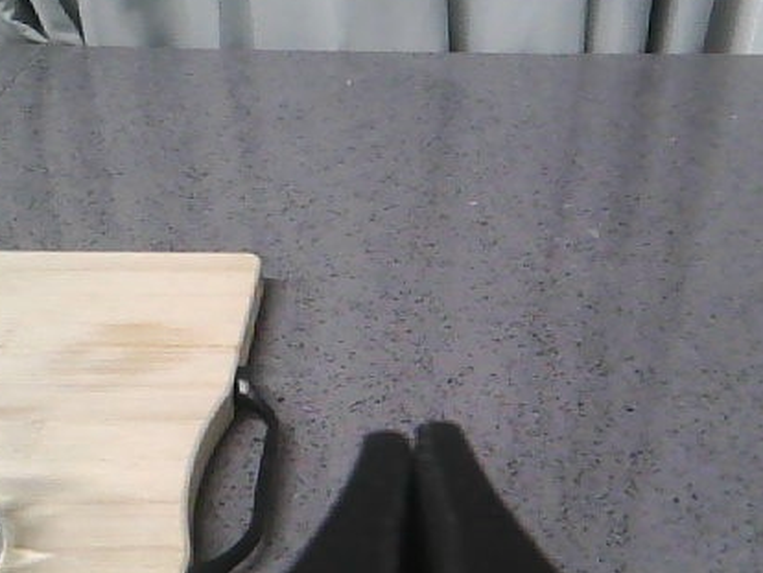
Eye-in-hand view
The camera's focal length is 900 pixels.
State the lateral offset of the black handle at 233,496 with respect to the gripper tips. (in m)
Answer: left by 0.069
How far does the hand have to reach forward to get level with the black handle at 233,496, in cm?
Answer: 18.7
